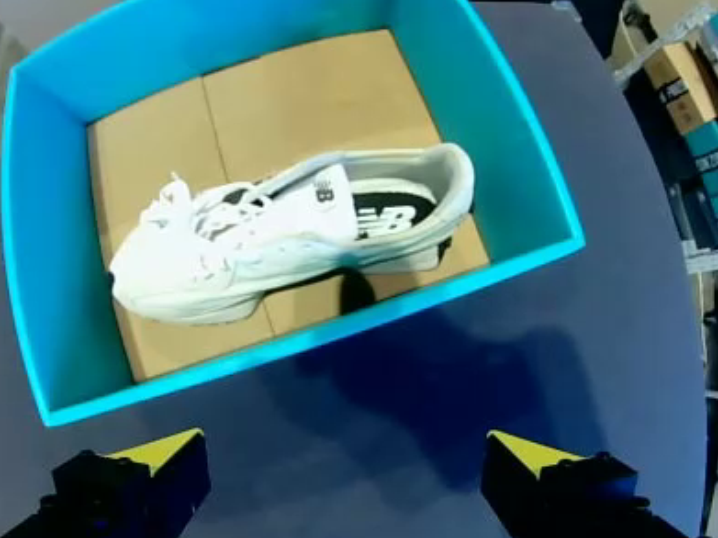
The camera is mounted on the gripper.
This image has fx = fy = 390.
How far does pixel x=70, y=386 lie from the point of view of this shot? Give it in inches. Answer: 8.2 in
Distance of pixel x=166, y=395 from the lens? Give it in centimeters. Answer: 31.3 cm
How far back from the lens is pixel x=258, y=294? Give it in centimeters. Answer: 30.1 cm
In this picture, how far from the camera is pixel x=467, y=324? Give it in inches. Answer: 13.8 in
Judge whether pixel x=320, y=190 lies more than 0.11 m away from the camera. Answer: yes
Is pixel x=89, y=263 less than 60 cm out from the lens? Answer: yes
